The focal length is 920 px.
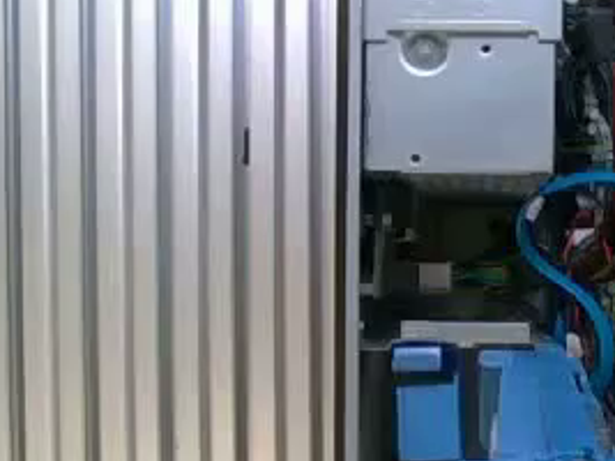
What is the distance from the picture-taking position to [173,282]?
481 millimetres

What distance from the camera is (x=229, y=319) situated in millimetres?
474

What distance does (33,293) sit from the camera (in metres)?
0.492

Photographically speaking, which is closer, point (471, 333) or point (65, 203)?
point (471, 333)

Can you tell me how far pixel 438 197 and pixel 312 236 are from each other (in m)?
0.089

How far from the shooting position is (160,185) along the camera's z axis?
0.487 metres

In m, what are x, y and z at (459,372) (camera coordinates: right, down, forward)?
(0.053, 0.049, 0.311)

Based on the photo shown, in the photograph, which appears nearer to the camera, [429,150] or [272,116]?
[429,150]

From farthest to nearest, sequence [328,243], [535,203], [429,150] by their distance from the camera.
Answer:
1. [328,243]
2. [535,203]
3. [429,150]

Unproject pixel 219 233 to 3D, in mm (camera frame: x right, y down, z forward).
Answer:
(-43, 2, 478)

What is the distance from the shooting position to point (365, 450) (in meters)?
0.334

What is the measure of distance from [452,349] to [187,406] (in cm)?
20.6

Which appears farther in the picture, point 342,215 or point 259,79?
point 259,79

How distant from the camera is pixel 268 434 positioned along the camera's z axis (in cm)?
46.9

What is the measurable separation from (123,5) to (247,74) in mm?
71

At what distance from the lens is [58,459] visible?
490 mm

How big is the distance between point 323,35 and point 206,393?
0.628 ft

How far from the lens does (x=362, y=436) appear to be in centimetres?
32.6

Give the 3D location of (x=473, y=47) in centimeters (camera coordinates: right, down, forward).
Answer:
(5.4, -6.0, 29.9)

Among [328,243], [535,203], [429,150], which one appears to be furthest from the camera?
[328,243]

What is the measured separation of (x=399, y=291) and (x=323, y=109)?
170 mm

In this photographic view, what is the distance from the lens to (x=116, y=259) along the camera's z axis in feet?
1.593

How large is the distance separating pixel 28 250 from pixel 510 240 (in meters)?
0.245
